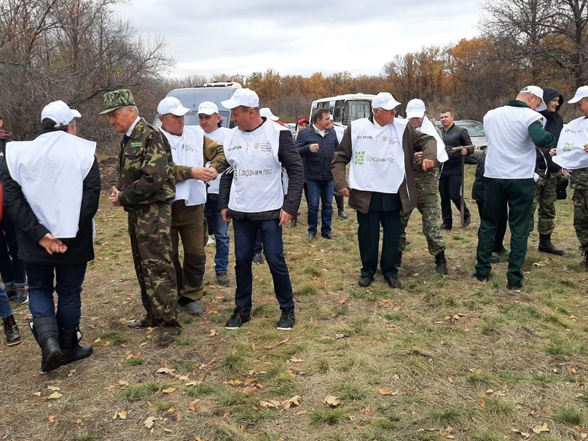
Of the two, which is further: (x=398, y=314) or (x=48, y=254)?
(x=398, y=314)

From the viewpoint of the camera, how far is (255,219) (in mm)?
4416

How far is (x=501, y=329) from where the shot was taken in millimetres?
4582

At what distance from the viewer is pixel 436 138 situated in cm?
616

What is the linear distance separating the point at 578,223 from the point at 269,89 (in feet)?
176

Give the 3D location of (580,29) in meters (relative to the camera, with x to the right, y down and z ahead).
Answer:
(12.08, -8.07, 21.50)

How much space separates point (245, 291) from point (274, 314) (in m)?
0.52

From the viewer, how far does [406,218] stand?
6.51 m

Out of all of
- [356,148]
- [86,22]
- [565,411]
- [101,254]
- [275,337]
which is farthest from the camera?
[86,22]

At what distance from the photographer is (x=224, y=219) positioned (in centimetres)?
468

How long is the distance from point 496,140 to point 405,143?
3.23 feet

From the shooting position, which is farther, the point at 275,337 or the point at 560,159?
the point at 560,159

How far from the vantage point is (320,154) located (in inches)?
326

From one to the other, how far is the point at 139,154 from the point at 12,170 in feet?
3.06

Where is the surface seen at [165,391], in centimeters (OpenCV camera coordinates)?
(-93, 124, 361)

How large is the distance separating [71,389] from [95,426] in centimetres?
59

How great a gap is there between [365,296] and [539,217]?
3123 millimetres

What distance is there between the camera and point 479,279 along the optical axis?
599 cm

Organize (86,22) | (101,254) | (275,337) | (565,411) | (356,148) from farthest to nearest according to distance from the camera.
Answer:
(86,22)
(101,254)
(356,148)
(275,337)
(565,411)

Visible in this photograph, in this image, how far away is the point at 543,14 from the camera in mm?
22493

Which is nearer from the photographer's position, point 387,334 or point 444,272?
point 387,334

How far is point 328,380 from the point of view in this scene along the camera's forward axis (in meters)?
3.72

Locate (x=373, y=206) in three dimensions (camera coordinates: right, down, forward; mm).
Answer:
(878, -154, 5580)
